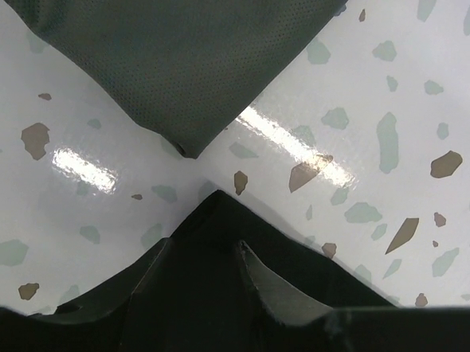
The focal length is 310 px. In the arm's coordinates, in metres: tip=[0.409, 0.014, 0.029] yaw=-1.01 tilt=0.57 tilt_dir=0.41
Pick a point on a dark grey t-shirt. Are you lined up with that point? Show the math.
Dark grey t-shirt: at (183, 64)
Where the gripper would land: (201, 234)
Offset right in the image ≈ -0.007 m
Offset up in the image ≈ 0.079 m
Image right, in the arm's axes = (cos(yaw), sin(yaw)) = (cos(-1.01), sin(-1.01)) = (0.532, -0.847)
Image up, in the arm's axes = (-sin(yaw), cos(yaw)) = (0.847, 0.532)
Move = offset right · image right + offset up · image up = -0.007 · (0.532, -0.847) + 0.079 · (0.847, 0.532) = (0.063, 0.048) m
New position = tip + move = (0.409, 0.014) + (0.063, 0.048) = (0.472, 0.062) m
Length of the move = √(0.063² + 0.048²) = 0.079 m
Lined up (within 0.02 m)? 0.079 ≥ 0.02, so no
